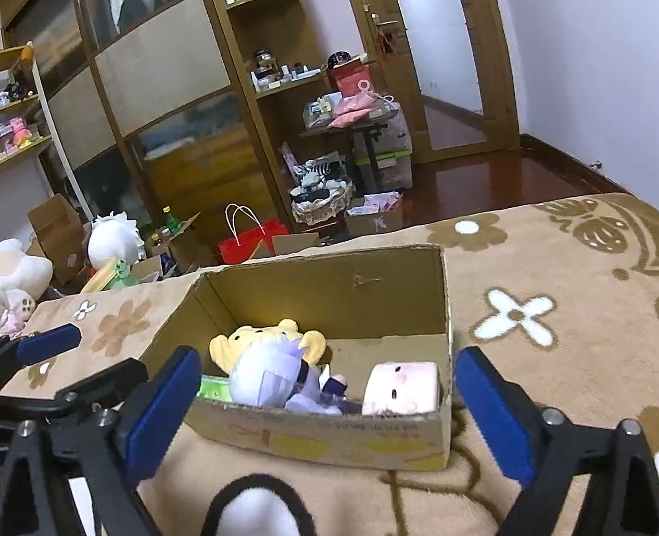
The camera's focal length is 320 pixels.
1. From where the camera stands, is the open cardboard box @ (330, 439) or point (185, 384) closer?
point (185, 384)
2. How far back from the lens is the pink roll plush @ (403, 387) (cm)? Leave out the unit.
20.5
3. Where along the depth axis is the green tissue pack @ (213, 387), counting from the camera (cm)? Leave out the unit.
27.0
4. Between the pink roll plush @ (403, 387) and point (504, 269), how far is it (cm)? Leave out the unit.
22.8
5. Depth-wise, how much farther is point (436, 512) than point (532, 431) (cm)? Leave out the unit.
11.1
6. Tell me how far into the scene point (522, 408) sits, measured from the camera. Use cm. Leave out the unit.
7.1
